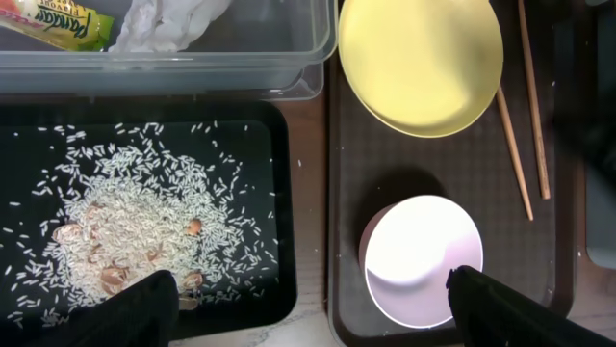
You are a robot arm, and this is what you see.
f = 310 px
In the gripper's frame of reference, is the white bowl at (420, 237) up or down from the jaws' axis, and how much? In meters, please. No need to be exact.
down 0.13 meters
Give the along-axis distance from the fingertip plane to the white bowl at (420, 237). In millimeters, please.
192 millimeters
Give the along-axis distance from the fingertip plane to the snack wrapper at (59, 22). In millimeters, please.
200 millimeters
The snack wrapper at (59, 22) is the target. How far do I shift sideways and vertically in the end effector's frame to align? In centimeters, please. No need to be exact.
left 20 centimeters and up 7 centimeters
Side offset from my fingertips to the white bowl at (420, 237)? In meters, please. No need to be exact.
right 0.11 meters
